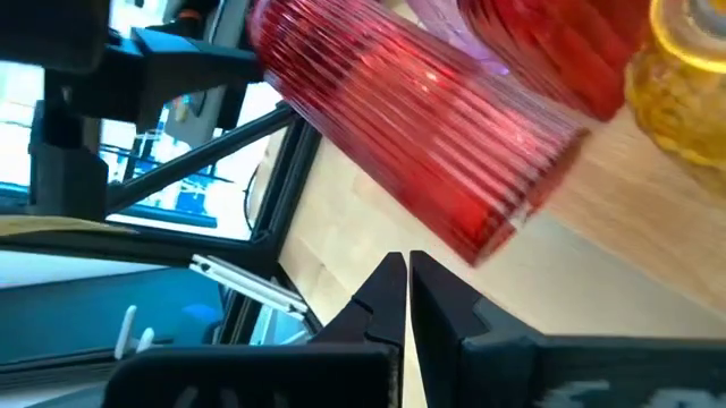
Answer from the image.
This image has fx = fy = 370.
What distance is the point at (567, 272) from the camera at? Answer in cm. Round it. 21 centimeters
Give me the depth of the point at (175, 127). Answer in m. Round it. 0.96 meters
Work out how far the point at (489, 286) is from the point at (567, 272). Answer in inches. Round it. 2 inches
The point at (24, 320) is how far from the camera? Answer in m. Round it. 2.34 meters
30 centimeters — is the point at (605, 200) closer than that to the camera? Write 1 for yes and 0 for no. 1
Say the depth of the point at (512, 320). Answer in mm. 65 millimeters
